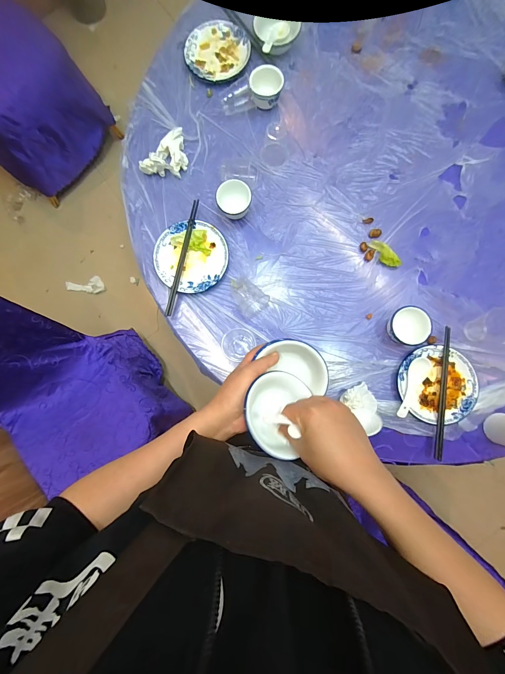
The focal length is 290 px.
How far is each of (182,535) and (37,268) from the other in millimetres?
1729

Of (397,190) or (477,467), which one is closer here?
(397,190)

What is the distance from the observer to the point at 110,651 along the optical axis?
0.439 ft

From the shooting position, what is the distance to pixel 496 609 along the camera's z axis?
0.253 m

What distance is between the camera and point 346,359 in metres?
0.621

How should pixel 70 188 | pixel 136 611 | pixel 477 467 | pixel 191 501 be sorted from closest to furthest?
pixel 136 611 < pixel 191 501 < pixel 477 467 < pixel 70 188

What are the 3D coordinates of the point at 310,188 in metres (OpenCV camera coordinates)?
(0.128, -0.328, 0.650)

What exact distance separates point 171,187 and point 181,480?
24.70 inches

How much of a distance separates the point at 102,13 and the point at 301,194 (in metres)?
1.593

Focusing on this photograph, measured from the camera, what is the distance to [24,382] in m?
0.955

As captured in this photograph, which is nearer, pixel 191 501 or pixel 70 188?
pixel 191 501

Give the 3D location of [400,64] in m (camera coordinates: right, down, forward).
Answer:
(0.338, -0.619, 0.667)

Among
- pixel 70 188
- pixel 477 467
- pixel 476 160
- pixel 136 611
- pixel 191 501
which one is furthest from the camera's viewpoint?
pixel 70 188

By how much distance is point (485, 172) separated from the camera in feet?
2.089

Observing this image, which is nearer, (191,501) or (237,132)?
(191,501)

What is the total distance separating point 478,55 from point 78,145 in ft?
4.690

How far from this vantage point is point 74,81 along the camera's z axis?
3.660 feet

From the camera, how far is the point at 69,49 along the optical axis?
1.363 meters

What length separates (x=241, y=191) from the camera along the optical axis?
0.605 meters

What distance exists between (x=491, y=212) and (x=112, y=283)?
4.812 ft

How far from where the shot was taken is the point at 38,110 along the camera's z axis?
1.091 metres

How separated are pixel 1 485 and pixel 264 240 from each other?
116.5 centimetres

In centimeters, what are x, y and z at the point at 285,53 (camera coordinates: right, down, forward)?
(7.5, -64.5, 66.8)
